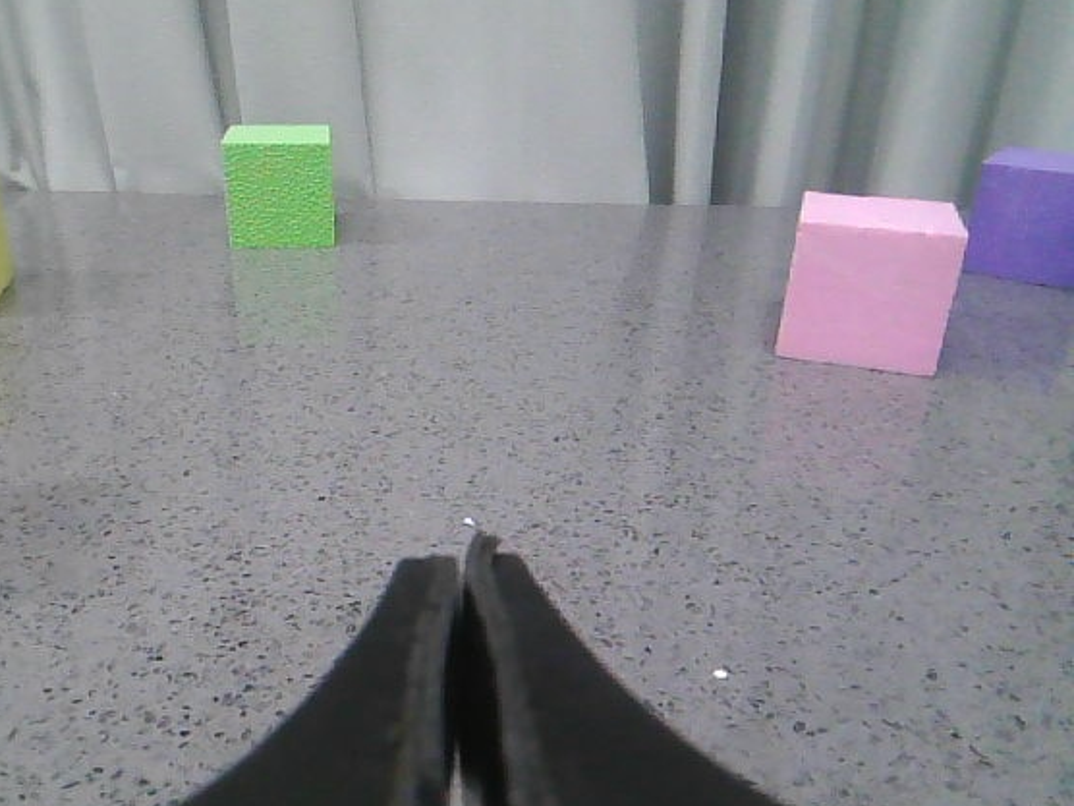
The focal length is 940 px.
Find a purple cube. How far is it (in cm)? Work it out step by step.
Position in the image: (1020, 227)
Endpoints: (1018, 279), (1033, 149)
Span in the image = sqrt((1033 - 1018)**2 + (279 - 149)**2) = 131 px
True span ~ 7.2 cm
Distance = focal length * true span / span in the image = 940 * 7.2 / 131 = 51.7 cm
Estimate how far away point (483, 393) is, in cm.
37.4
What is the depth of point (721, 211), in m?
0.654
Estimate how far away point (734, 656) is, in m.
0.234
